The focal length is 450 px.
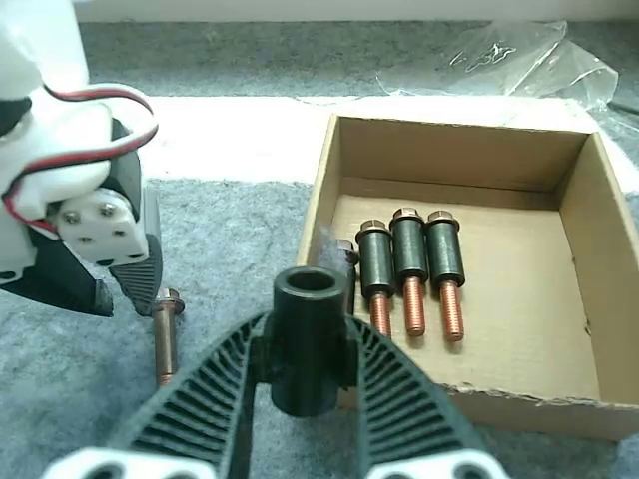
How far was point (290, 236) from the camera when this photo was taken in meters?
0.273

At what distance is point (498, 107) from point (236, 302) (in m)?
0.249

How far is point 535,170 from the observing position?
27.7 centimetres

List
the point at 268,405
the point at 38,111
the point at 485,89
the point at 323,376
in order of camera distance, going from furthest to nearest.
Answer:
the point at 485,89 → the point at 268,405 → the point at 38,111 → the point at 323,376

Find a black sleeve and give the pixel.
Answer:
(311, 289)

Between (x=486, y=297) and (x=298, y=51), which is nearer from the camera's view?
(x=486, y=297)

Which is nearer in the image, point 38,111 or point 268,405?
point 38,111

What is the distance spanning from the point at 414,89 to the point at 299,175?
0.132 meters

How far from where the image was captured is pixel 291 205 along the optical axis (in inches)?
11.37

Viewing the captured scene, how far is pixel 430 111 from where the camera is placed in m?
0.346

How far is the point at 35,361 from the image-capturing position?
225 mm

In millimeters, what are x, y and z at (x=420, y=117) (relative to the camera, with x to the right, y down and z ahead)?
(68, -93, 342)

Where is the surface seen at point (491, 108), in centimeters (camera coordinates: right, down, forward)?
(12.4, -10.2, 34.7)

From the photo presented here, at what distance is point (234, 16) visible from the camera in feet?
1.407

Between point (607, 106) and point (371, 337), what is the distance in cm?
33.3

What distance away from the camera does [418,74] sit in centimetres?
37.6

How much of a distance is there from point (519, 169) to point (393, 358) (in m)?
0.216

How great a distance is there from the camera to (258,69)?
1.255 feet
